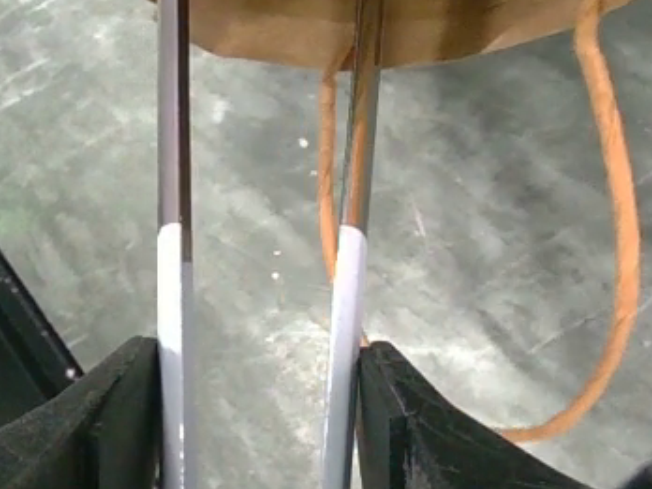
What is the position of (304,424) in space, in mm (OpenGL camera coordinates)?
(-7, -58, -264)

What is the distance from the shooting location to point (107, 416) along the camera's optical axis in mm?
103

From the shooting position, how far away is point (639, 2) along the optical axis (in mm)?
235

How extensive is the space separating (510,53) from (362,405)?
15.4 centimetres

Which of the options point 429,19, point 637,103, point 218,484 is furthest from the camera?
point 218,484

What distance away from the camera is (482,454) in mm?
89

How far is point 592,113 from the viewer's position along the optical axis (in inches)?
9.28

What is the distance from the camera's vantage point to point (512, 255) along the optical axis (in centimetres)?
24.3

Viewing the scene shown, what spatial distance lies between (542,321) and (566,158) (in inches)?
1.88

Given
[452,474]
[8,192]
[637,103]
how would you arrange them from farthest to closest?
[8,192]
[637,103]
[452,474]

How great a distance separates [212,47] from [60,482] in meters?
0.150

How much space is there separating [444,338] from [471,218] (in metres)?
0.037

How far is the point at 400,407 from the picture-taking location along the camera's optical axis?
0.343 feet

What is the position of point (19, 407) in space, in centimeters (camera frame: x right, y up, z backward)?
(-11.3, -6.0, -29.4)

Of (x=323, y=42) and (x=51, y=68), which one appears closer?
(x=323, y=42)

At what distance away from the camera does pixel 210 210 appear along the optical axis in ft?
0.923

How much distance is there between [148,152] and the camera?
11.51 inches

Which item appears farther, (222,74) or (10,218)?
(10,218)

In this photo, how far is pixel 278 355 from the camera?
10.58 inches

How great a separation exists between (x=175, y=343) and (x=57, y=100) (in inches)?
7.94

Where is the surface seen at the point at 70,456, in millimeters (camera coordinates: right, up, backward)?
(-29, -24, -89)

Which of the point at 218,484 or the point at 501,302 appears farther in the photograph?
the point at 218,484

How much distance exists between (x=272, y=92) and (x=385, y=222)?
0.197 feet
